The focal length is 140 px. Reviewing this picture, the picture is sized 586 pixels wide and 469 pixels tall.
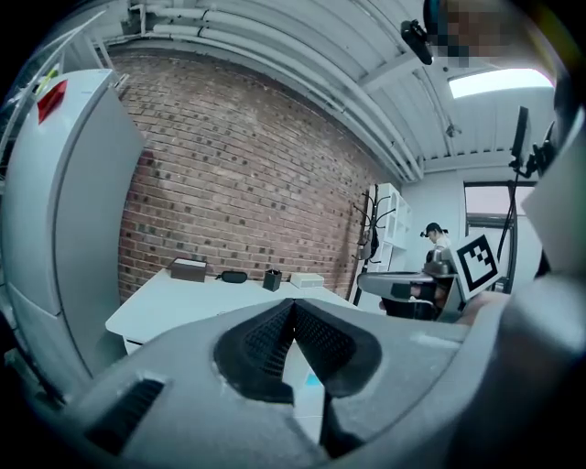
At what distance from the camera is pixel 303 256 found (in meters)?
1.190

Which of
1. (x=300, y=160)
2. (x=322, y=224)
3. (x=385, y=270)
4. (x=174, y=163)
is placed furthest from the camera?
(x=385, y=270)

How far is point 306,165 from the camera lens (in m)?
1.146

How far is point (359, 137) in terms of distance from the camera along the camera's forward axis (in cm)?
154.5

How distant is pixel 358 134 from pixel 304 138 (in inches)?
36.84

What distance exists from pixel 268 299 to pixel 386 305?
67.6 cm

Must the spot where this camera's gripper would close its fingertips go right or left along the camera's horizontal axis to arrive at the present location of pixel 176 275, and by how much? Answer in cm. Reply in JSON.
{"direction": "left", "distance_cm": 66.6}

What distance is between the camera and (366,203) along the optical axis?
5.387ft

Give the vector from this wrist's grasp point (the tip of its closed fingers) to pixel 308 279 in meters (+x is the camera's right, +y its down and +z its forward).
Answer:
(0.102, 0.322, 0.912)

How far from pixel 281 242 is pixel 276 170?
1.834 feet

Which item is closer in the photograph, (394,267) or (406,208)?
(406,208)

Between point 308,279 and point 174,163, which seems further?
point 308,279

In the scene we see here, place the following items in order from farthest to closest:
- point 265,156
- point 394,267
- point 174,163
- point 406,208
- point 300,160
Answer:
point 394,267, point 406,208, point 300,160, point 265,156, point 174,163

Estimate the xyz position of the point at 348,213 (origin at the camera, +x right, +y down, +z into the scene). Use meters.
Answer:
(0.602, -0.190, 1.458)

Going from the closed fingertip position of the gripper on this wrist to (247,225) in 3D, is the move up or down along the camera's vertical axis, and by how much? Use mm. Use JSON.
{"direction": "up", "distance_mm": 90}

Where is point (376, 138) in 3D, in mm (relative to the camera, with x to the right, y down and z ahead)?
(1091, -1216, 1457)

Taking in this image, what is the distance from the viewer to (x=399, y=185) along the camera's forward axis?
227.1cm

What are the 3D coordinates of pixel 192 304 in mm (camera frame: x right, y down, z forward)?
(-435, 317, 475)

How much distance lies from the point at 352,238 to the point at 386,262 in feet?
1.679

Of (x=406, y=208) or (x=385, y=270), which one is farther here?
(x=406, y=208)

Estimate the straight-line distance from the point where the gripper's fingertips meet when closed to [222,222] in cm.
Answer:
88.7

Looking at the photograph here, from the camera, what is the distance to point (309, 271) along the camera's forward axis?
1.231 meters

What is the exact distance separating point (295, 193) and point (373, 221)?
75.3 centimetres

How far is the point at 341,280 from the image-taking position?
4.867ft

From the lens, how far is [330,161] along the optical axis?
129.1 cm

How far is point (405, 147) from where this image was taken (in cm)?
137.4

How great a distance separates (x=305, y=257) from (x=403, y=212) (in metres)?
1.575
